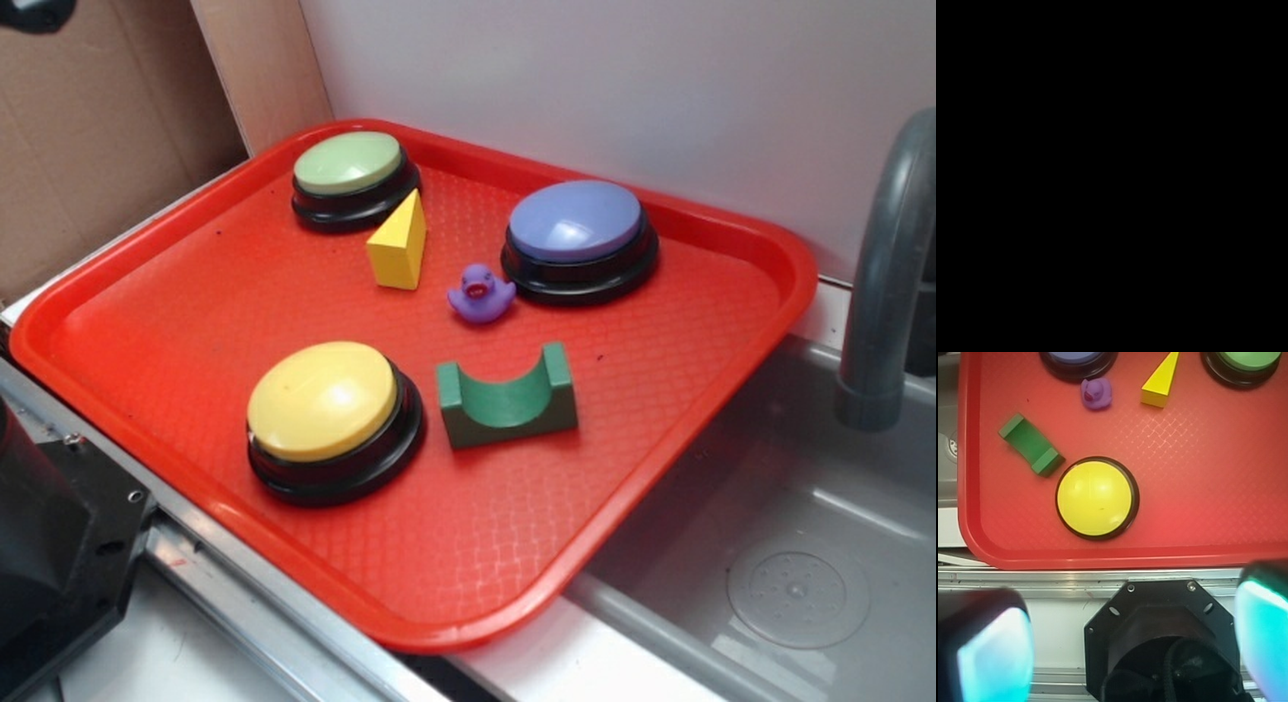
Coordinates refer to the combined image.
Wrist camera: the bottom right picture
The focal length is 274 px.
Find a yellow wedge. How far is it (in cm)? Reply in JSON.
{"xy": [1163, 375], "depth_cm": 25.8}
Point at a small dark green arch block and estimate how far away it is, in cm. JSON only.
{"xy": [1030, 443], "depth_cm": 27.6}
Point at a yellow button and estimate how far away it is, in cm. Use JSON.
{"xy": [1097, 496], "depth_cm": 25.5}
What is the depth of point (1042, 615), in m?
0.283
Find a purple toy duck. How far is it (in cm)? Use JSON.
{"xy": [1097, 393], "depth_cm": 26.6}
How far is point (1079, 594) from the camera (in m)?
0.281
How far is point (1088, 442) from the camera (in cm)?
28.8
